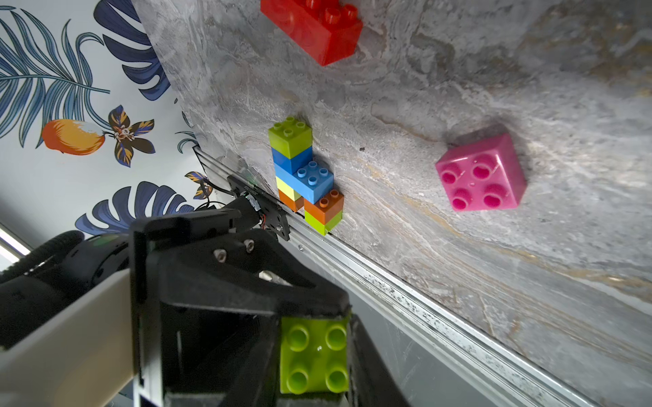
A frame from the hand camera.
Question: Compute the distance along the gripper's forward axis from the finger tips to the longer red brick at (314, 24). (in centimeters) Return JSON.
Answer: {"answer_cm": 9.7}

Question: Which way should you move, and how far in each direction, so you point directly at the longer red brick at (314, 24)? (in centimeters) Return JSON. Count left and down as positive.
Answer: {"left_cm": 0.2, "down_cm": -11.3}

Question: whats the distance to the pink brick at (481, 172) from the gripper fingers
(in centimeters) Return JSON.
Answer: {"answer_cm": 10.8}

